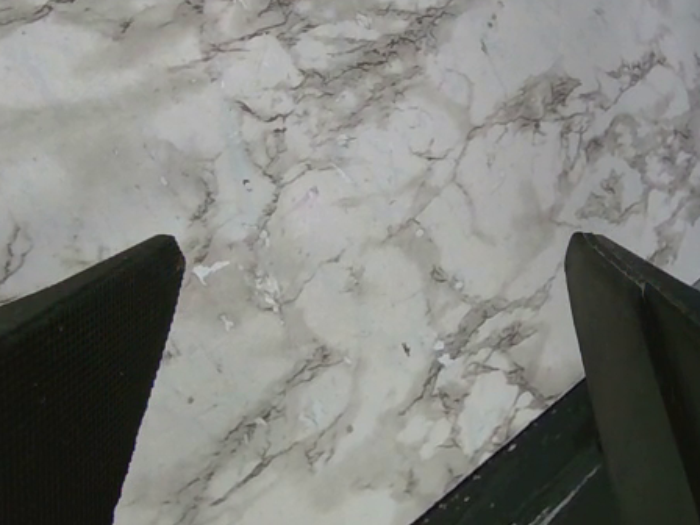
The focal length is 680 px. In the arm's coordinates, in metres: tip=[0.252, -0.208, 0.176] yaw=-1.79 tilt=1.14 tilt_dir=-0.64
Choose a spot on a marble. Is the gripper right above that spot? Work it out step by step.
Marble: at (374, 249)
Where the gripper would land: (106, 241)
Error right in the picture ≈ 0.142 m
Error up in the picture ≈ -0.006 m
Picture right, in the arm's axes = (cos(yaw), sin(yaw)) = (cos(-1.79), sin(-1.79)) = (-0.217, -0.976)
Picture up, in the arm's axes = (-sin(yaw), cos(yaw)) = (0.976, -0.217)
Move = error right × picture right + error up × picture up = 0.142 × (-0.217, -0.976) + (-0.006) × (0.976, -0.217) = (-0.037, -0.137) m
Goal = tip + move = (0.252, -0.208) + (-0.037, -0.137) = (0.215, -0.345) m
Distance to move = √((-0.037)² + (-0.137)²) = 0.142 m
Lined up (within 0.02 m)? 0.142 ≥ 0.02, so no
